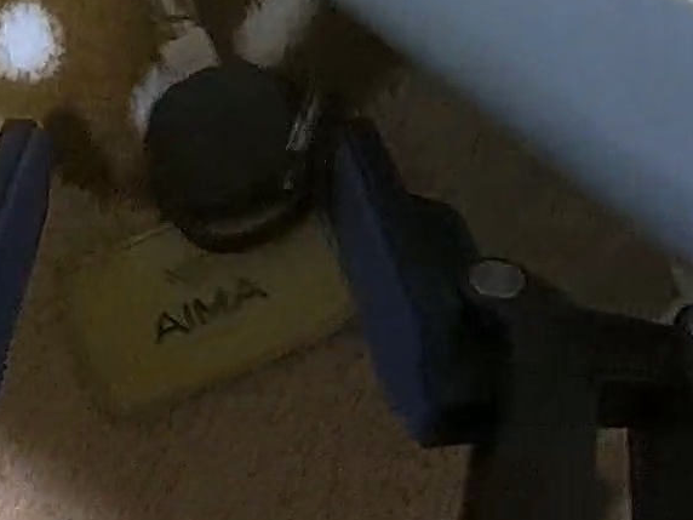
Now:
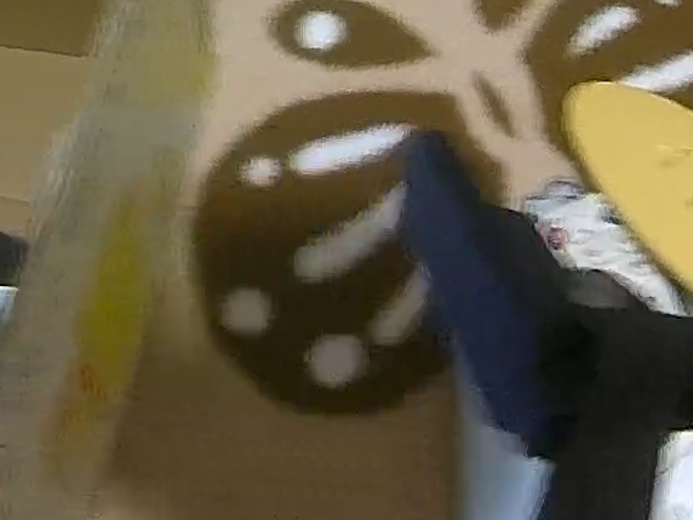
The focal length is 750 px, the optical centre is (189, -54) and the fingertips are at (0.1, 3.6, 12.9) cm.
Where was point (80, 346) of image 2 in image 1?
out of view
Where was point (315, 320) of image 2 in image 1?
[134, 43]
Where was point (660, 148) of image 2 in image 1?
out of view
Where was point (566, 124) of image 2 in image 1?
out of view
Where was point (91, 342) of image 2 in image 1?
out of view
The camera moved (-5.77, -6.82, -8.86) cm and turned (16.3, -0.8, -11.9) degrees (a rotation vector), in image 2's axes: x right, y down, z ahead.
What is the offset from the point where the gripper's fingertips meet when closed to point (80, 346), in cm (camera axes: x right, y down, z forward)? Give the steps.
In image 1: out of view, so can't triangulate
Depth: about 16.7 cm
Right of the camera: about -2.7 cm
Down from the camera: about 10.0 cm
Offset = (right, down, depth) - fingertips = (-2.7, 10.0, 16.7) - (0.1, 3.6, 12.9) = (-2.8, 6.4, 3.8) cm
Is that point where the fingertips would close? no
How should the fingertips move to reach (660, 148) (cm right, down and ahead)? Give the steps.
In image 1: out of view, so can't triangulate
Depth: about 21.2 cm
Right of the camera: about 16.1 cm
Down from the camera: about 6.9 cm
Offset = (right, down, depth) - fingertips = (16.1, 6.9, 21.2) - (0.1, 3.6, 12.9) = (16.0, 3.3, 8.3) cm
Is that point where the fingertips would close? no
